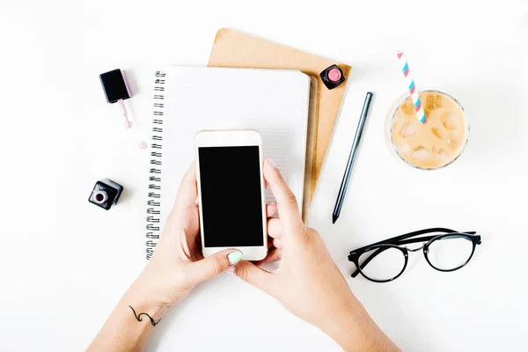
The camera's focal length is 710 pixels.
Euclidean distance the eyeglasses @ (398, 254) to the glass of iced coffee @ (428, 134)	14 centimeters
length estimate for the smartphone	13 centimeters
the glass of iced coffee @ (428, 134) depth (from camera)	72 centimeters
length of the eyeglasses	14 centimeters
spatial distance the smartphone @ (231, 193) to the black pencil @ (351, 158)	13 centimeters
